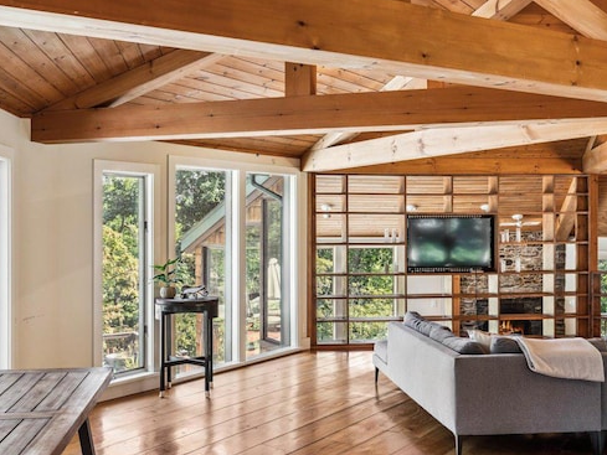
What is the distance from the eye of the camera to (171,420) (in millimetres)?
4566

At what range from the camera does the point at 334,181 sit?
7602mm

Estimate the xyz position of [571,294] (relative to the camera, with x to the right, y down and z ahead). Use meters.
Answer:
(3.36, 0.84, 7.67)

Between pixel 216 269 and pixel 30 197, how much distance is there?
237 cm

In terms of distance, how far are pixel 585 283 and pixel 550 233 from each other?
31.0 inches

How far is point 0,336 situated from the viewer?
13.3 feet

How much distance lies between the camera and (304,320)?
738cm

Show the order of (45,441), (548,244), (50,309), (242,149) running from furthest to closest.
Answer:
(548,244), (242,149), (50,309), (45,441)

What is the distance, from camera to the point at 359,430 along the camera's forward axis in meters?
4.42

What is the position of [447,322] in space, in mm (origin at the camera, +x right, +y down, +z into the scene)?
(1799, 1198, 7584)

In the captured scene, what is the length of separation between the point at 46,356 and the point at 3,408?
2265 mm

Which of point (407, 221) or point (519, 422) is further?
point (407, 221)

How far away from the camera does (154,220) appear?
553 centimetres

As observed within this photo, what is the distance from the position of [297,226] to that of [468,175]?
2.23 m

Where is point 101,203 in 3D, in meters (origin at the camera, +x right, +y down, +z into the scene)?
(-1.75, -0.20, 5.06)

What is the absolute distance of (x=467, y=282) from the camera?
26.7 feet

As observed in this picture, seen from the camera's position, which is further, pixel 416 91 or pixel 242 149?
pixel 242 149

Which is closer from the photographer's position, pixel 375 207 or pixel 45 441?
pixel 45 441

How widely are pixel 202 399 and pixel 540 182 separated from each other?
207 inches

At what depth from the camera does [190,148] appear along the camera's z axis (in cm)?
593

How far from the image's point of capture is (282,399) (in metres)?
5.23

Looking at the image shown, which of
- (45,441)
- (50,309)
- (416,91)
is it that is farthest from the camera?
(50,309)

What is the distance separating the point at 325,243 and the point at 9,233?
4093 mm
